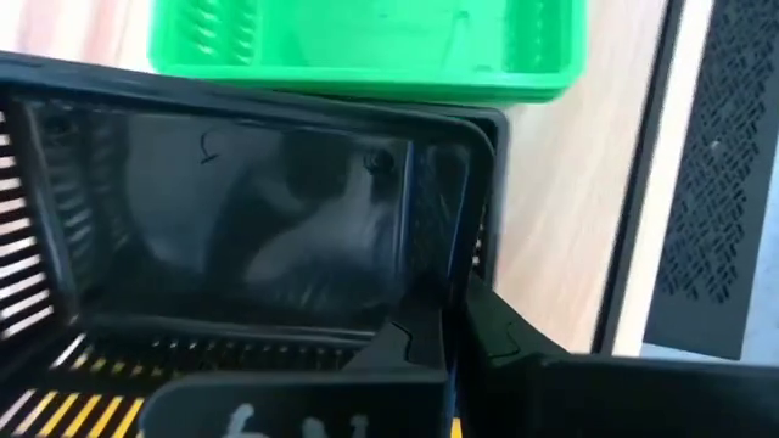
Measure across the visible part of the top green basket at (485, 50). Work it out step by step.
Actual size ≈ 14.9 cm
Opposite edges: (150, 51), (584, 51)
Size in the image = 584 − 150 = 434 px
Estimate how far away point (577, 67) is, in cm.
12.7
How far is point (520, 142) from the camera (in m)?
0.200
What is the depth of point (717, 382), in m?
0.034
